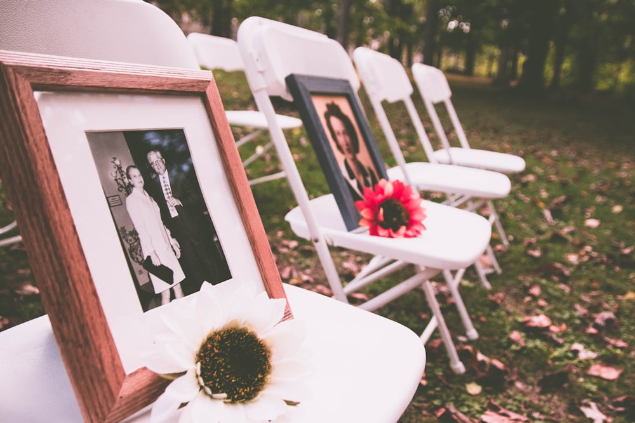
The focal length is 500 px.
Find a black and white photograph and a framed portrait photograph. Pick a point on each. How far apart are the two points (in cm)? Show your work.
Black and white photograph: pixel (159, 212), depth ≈ 49.8 cm
Framed portrait photograph: pixel (338, 139), depth ≈ 94.5 cm
Offset across the image ≈ 23.9 cm
Depth offset = 94.5 − 49.8 = 44.7 cm
Straight-line distance = √(offset across the image² + depth offset²) = √(23.9² + 44.7²) = 50.7 cm
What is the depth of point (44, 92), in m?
0.439
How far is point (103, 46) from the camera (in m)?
0.543
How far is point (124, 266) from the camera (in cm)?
45.5
